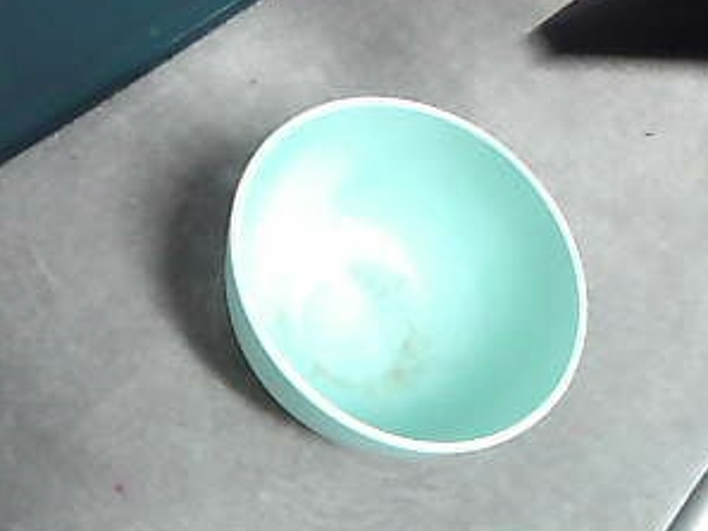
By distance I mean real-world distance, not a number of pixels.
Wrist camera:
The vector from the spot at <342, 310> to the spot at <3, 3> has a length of 15.5 cm.
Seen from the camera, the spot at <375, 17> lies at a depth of 44.4 cm.
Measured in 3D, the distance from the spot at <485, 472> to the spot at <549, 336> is 5.6 cm.
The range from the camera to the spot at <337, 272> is 38.8 cm.
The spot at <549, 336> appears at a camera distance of 35.6 cm.
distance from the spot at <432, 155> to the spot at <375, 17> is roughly 9.3 cm
